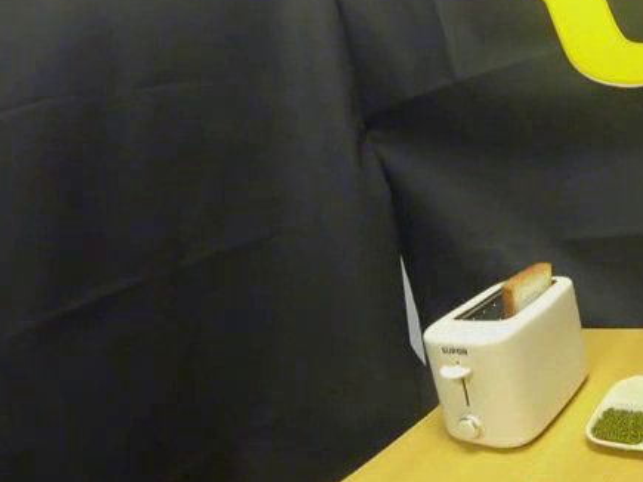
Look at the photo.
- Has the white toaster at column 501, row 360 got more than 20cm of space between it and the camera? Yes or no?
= yes
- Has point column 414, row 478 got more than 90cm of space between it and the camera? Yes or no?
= no
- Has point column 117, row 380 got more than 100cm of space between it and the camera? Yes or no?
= no
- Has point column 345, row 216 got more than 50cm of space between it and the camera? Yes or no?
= yes
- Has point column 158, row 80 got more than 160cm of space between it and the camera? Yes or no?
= no
